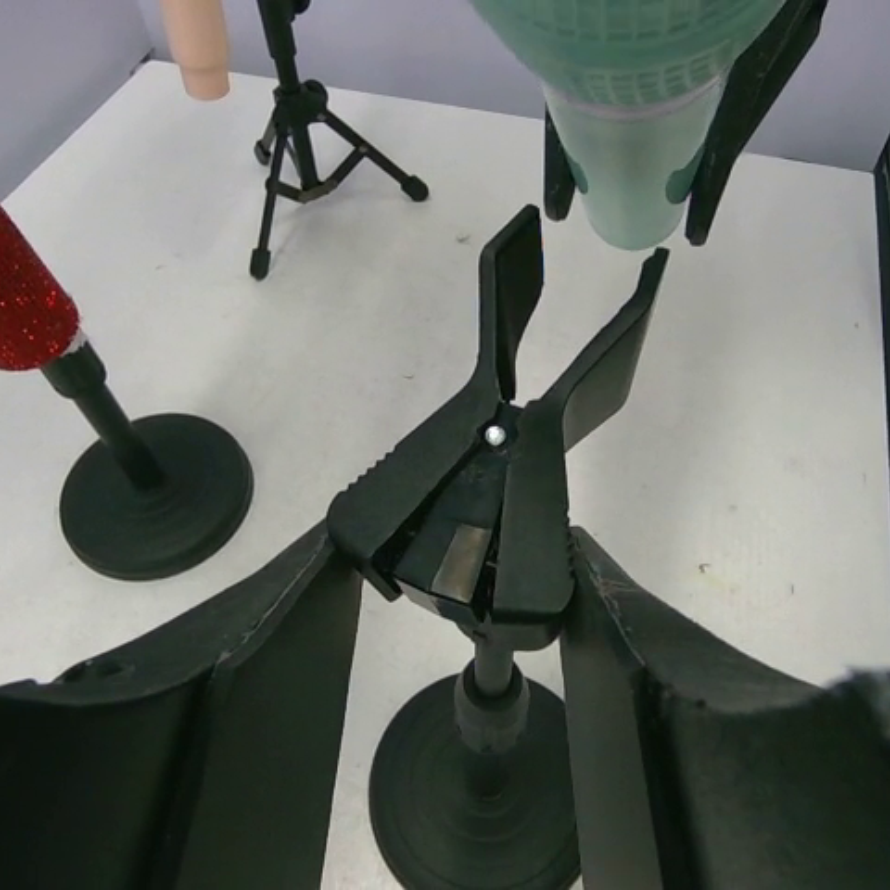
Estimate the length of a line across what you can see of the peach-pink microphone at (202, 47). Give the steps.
Physical size ≈ 3.2 cm
Edge pixels: (170, 53), (228, 43)
Size in the image = sqrt((228 - 170)^2 + (53 - 43)^2) = 59 px
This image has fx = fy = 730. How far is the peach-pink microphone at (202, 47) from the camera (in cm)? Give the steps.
Depth = focal length * physical size / size in the image = 730 * 3.2 / 59 = 39.6 cm
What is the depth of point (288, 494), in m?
0.439
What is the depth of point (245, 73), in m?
0.752
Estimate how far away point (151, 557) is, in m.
0.402
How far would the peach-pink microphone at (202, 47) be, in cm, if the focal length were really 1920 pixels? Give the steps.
Depth = focal length * physical size / size in the image = 1920 * 3.2 / 59 = 104.1 cm
